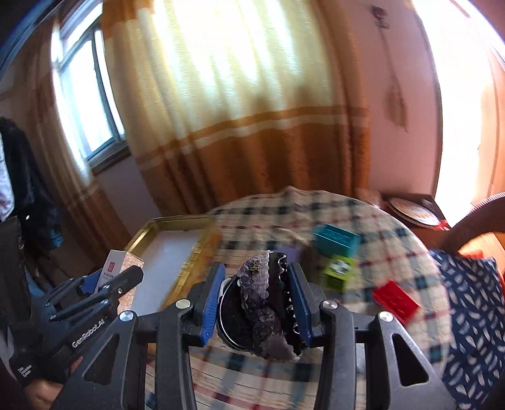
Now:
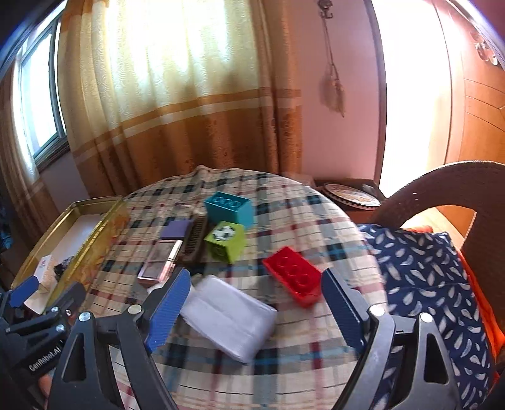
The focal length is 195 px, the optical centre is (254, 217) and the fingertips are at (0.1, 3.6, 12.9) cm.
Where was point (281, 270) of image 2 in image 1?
[387, 300]
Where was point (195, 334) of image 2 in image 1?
[318, 353]
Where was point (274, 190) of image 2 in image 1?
[366, 219]
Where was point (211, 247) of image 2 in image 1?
[328, 279]
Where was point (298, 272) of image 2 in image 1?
[400, 303]
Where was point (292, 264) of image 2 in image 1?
[396, 296]
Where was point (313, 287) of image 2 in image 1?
[410, 313]
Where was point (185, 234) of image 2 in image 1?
[299, 264]
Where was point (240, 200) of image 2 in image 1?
[349, 235]
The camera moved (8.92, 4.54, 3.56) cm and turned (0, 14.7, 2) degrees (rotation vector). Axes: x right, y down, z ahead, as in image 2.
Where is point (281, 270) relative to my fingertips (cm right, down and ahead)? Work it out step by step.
Match in image 1: (387, 300)
Lens distortion: too large to triangulate
Estimated depth: about 18.2 cm
Right of the camera: about 2.5 cm
Down from the camera: about 5.2 cm
From the fingertips = (right, down, depth) - fingertips = (2.5, 5.2, 18.2) - (0.1, 3.6, 12.9) = (2.4, 1.6, 5.3) cm
Would closing now pinch that exact spot? no
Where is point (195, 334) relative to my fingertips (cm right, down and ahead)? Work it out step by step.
Match in image 1: (318, 353)
Lens distortion: too large to triangulate
Estimated depth: about 15.5 cm
Right of the camera: about -5.7 cm
Down from the camera: about 11.2 cm
From the fingertips = (right, down, depth) - fingertips = (-5.7, 11.2, 15.5) - (0.1, 3.6, 12.9) = (-5.8, 7.6, 2.6) cm
Would closing now pinch that exact spot? no
